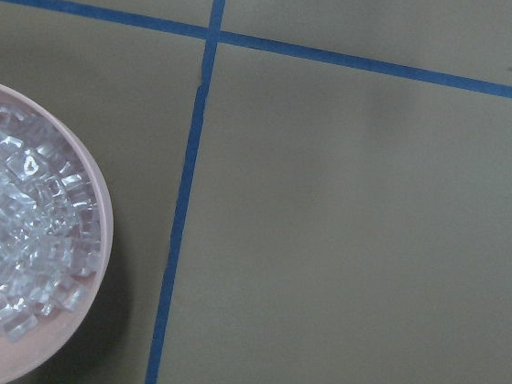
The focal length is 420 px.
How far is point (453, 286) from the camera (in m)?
0.38
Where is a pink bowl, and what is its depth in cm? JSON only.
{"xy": [104, 216], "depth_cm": 27.4}
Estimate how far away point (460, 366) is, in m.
0.38
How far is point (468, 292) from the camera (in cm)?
37.7
